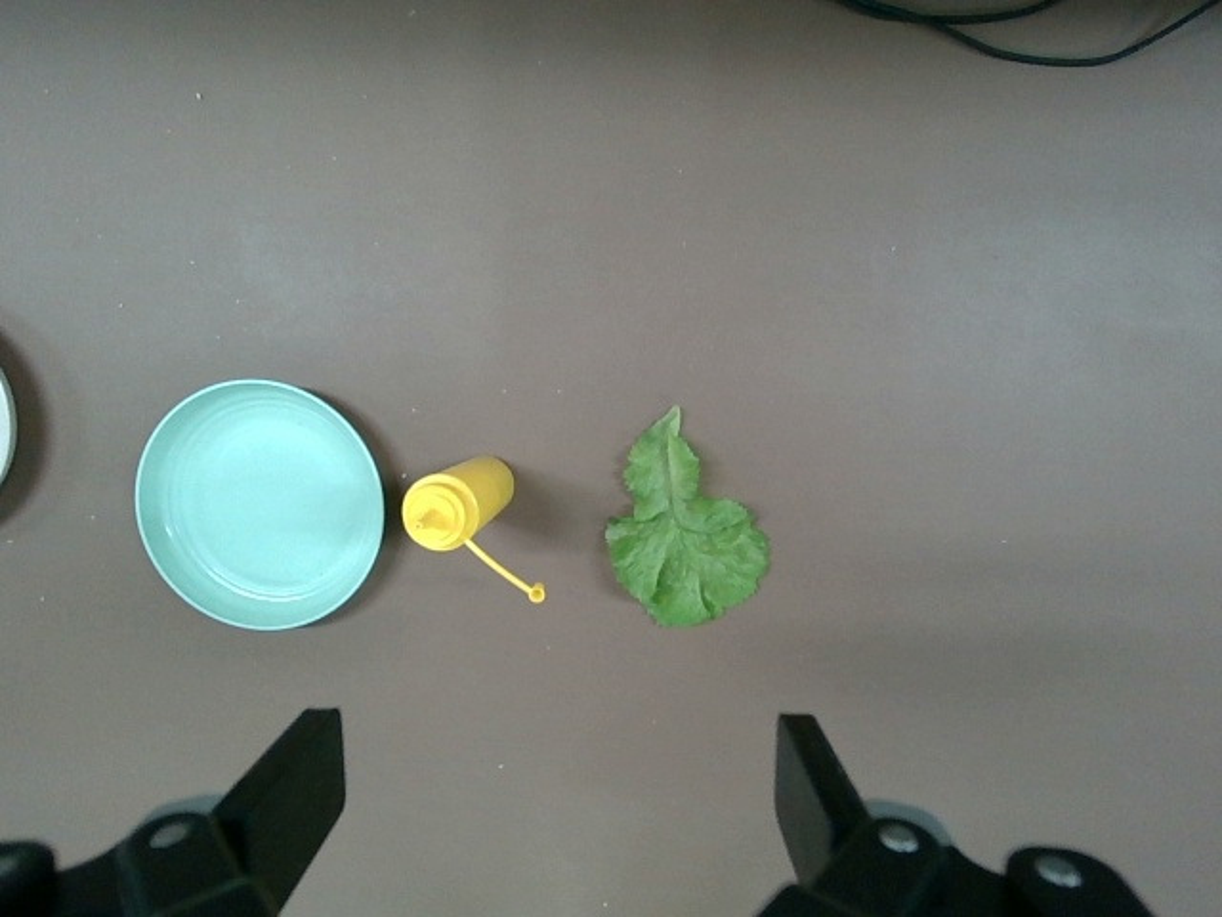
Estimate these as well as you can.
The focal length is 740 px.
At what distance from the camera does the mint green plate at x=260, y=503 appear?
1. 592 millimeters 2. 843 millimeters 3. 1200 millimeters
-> 1
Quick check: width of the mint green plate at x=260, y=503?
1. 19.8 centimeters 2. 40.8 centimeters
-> 1
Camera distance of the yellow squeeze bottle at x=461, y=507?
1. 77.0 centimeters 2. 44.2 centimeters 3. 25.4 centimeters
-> 2
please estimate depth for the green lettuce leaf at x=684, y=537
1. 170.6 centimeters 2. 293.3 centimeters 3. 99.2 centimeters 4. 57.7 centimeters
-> 4
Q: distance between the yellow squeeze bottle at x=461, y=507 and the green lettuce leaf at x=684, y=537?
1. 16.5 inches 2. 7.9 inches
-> 2
